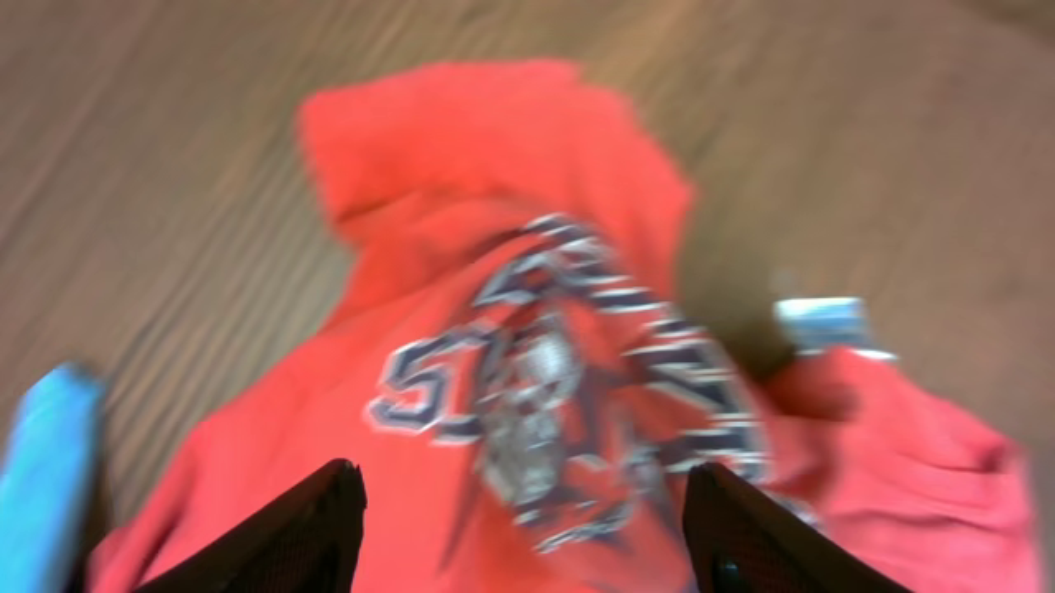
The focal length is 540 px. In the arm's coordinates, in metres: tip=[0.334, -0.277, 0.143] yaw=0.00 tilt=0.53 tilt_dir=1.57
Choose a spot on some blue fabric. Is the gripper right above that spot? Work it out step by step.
Blue fabric: pixel (50, 463)
Spot straight below the gripper: (524, 403)
Gap right in the picture: about -0.217 m
Gap up in the picture: about -0.028 m
Picture right, in the arm's axes = (cos(yaw), sin(yaw)) = (cos(0.00), sin(0.00)) = (1.000, 0.000)
Picture up, in the arm's axes = (-sin(yaw), cos(yaw)) = (0.000, 1.000)
Move = gap right * picture right + gap up * picture up = -0.217 * (1.000, 0.000) + (-0.028) * (0.000, 1.000) = (-0.217, -0.028) m
Target = tip + move = (0.334, -0.277) + (-0.217, -0.028) = (0.117, -0.305) m
Distance to move = sqrt((-0.217)^2 + (-0.028)^2) = 0.219 m
Lined up (within 0.02 m)? 0.219 >= 0.02, so no
